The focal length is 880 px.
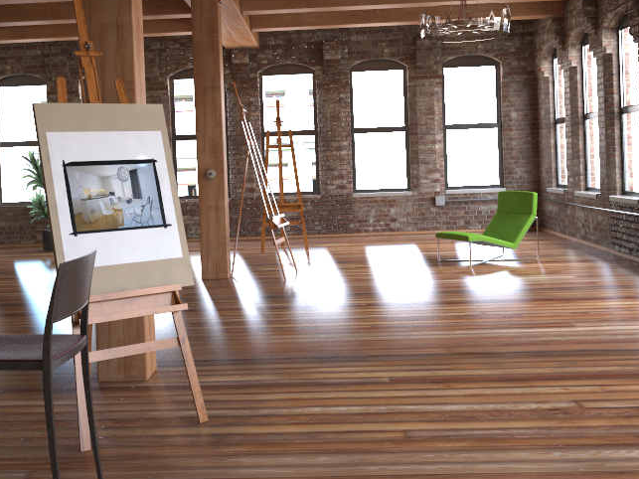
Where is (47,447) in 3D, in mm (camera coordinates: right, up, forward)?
(-1222, -932, 3971)

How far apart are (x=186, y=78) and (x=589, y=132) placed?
638cm

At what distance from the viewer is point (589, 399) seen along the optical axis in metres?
4.52

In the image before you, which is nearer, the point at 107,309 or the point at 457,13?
the point at 107,309

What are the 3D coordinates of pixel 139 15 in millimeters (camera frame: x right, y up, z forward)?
(-1073, 1336, 5131)

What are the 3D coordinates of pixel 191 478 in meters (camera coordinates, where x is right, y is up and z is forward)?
(-0.51, -0.95, 3.55)

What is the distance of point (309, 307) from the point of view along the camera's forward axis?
7517 mm

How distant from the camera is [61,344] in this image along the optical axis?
8.81 ft

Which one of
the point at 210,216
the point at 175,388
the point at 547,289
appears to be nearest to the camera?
the point at 175,388

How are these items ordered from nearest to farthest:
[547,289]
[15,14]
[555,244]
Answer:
[547,289] < [15,14] < [555,244]

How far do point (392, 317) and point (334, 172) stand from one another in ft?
24.6

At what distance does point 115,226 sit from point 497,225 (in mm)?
7085

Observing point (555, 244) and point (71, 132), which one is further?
point (555, 244)

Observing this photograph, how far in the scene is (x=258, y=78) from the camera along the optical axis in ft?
46.7

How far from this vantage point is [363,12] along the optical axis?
39.8 feet

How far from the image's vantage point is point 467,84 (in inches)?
562

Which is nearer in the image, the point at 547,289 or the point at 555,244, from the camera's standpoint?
the point at 547,289

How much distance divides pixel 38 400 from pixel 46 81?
1036cm

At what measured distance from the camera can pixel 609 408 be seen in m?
4.36

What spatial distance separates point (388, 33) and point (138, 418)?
10.7 m

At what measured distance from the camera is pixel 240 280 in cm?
934

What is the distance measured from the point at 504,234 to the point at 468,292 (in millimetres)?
2469

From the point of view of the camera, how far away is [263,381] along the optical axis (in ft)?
16.6
